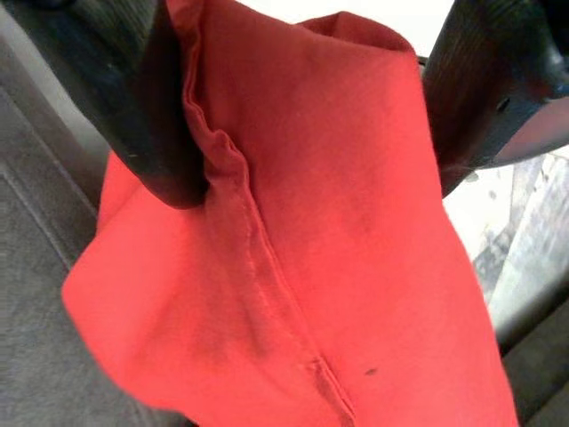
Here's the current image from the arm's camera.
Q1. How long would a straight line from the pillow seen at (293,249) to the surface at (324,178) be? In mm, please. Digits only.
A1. 15

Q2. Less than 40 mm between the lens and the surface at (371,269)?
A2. no

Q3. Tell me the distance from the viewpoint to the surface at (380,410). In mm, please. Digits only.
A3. 76

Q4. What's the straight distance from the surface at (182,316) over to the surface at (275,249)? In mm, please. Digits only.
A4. 61

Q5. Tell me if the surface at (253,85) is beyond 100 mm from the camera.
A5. no

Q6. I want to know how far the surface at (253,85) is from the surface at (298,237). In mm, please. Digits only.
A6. 29

